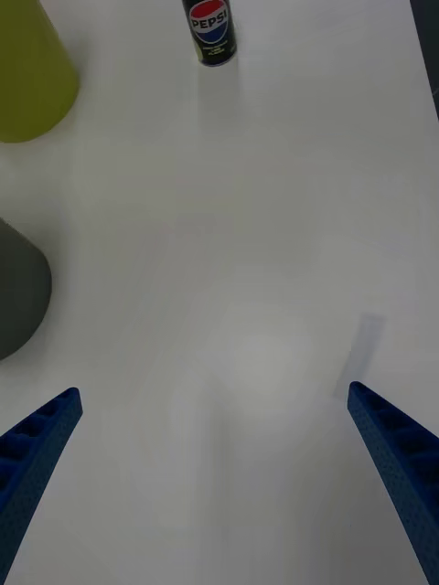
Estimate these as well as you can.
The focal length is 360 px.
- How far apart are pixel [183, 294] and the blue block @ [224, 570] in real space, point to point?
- I can't tell, because I don't see any blue block.
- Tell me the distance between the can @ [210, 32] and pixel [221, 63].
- approx 42 millimetres
